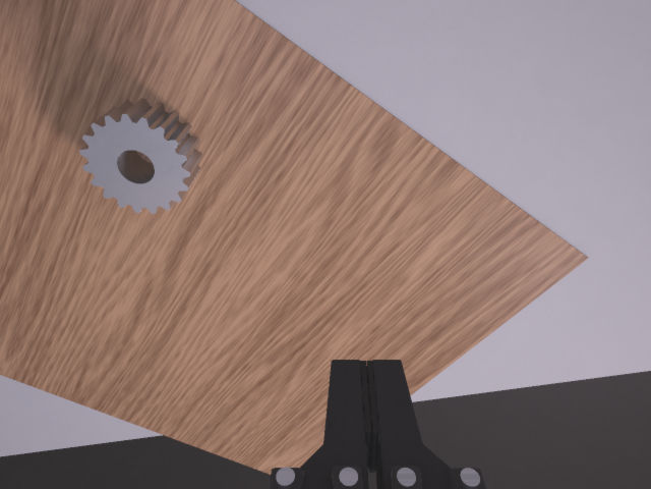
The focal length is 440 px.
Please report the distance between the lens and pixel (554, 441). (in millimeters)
The camera is separated from pixel (554, 441) by 1506 mm.
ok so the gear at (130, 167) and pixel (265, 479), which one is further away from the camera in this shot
Of the gear at (130, 167) and pixel (265, 479), the more remote from the camera is pixel (265, 479).
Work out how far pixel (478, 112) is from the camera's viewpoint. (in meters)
The range from the camera to pixel (478, 112) is 0.17 m.
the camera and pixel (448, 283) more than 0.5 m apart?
no
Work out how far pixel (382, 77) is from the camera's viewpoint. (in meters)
Along the camera's viewing axis, pixel (382, 77) is 0.17 m out.
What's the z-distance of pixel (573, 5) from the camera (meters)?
The z-distance from the camera to pixel (573, 5) is 0.15 m.
